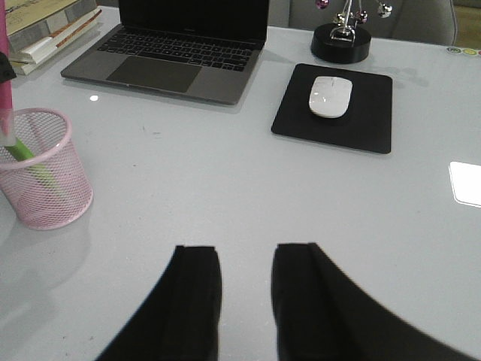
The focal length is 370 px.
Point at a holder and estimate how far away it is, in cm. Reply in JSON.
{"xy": [44, 169], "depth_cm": 35.0}
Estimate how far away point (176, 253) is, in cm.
10.3
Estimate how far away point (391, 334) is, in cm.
6.8
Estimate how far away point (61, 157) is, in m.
0.360
